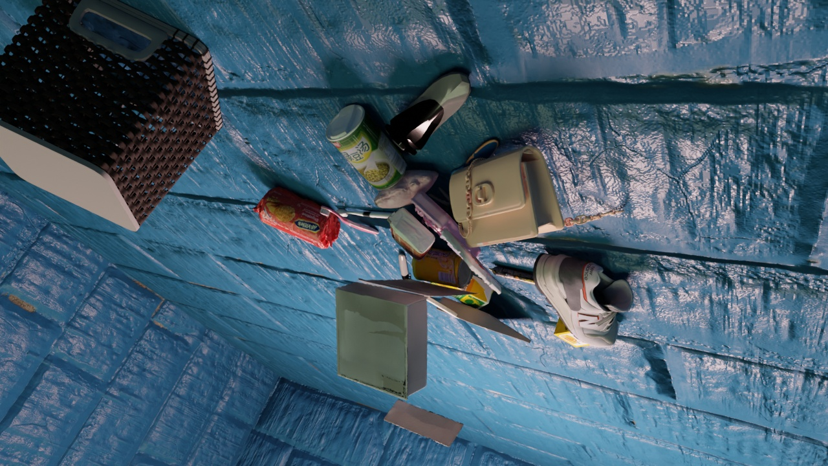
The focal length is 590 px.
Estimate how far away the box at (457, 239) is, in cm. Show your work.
Edge pixels: (414, 196), (501, 285)
Actual size across the line of sight ≈ 19.7 cm
Size in the image = √((501 - 414)² + (285 - 196)²) = 124 px
Distance = focal length · actual size / size in the image = 590 · 19.7 / 124 = 93.7 cm
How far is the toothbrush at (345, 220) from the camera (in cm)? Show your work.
Edge pixels: (320, 208), (378, 233)
Actual size across the line of sight ≈ 12.4 cm
Size in the image = √((378 - 320)² + (233 - 208)²) = 63 px
Distance = focal length · actual size / size in the image = 590 · 12.4 / 63 = 116.1 cm
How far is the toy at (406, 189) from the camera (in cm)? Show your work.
Edge pixels: (380, 207), (431, 170)
Actual size across the line of sight ≈ 9.8 cm
Size in the image = √((431 - 380)² + (207 - 170)²) = 63 px
Distance = focal length · actual size / size in the image = 590 · 9.8 / 63 = 91.8 cm
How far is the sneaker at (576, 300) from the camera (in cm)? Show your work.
Edge pixels: (533, 268), (628, 310)
Actual size across the line of sight ≈ 17.3 cm
Size in the image = √((628 - 533)² + (310 - 268)²) = 104 px
Distance = focal length · actual size / size in the image = 590 · 17.3 / 104 = 98.1 cm
